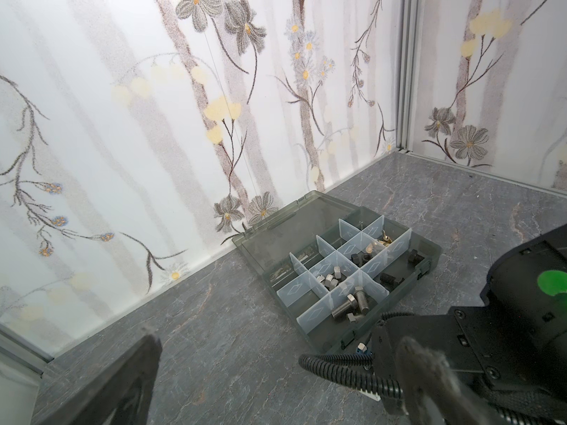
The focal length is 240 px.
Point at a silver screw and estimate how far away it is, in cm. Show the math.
Position in the image: (348, 306)
Edge pixels: (334, 318), (355, 298)
Apparent size = sqrt((355 - 334)^2 + (318 - 298)^2) = 29 px
Actual size: about 4.9 cm
Depth = focal length * actual size / apparent size = 240 * 4.9 / 29 = 40.6 cm
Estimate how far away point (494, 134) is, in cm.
64.2
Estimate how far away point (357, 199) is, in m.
0.672
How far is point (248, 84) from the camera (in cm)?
54.4
